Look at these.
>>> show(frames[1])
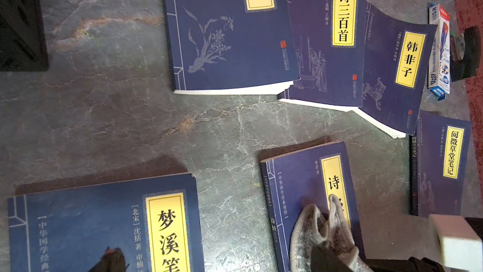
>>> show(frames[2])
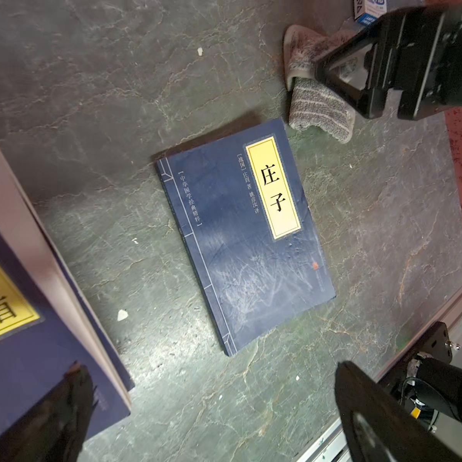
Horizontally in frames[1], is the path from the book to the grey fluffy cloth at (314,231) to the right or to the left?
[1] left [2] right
2

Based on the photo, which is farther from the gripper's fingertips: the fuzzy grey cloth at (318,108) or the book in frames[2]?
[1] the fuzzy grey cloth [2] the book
1

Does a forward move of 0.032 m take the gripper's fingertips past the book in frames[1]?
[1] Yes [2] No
2

